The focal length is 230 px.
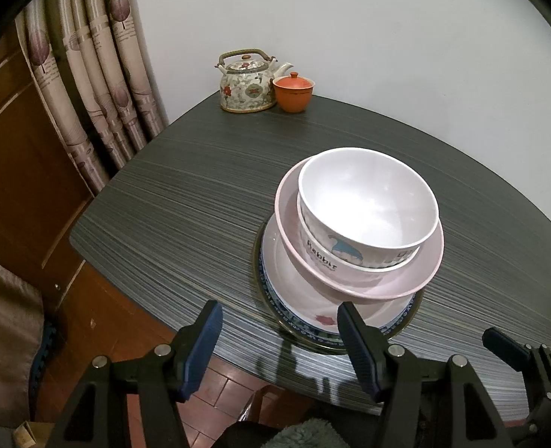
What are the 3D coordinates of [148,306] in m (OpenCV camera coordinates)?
(-0.152, 0.095, 0.232)

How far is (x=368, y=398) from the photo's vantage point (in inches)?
6.74

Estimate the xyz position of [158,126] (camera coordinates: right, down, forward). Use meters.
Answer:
(-0.479, -0.409, 0.803)

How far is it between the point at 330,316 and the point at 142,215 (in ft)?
0.982

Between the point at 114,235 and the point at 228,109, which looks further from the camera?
the point at 228,109

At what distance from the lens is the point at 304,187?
0.170 m

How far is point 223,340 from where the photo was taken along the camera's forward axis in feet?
0.704

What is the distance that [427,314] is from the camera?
0.219 meters

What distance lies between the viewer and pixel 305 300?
19.3cm

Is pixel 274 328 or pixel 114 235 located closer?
pixel 274 328

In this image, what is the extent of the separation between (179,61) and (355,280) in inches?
31.83

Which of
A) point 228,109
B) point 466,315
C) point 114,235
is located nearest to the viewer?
point 466,315

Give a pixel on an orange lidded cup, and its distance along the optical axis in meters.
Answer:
(294,93), 0.406 meters

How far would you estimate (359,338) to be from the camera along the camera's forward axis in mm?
85

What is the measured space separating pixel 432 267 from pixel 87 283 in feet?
4.066

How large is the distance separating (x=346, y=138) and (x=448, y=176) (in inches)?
8.74

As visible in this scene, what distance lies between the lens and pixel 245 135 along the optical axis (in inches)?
16.16

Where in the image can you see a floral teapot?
(247, 85)

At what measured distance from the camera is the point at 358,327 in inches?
3.56
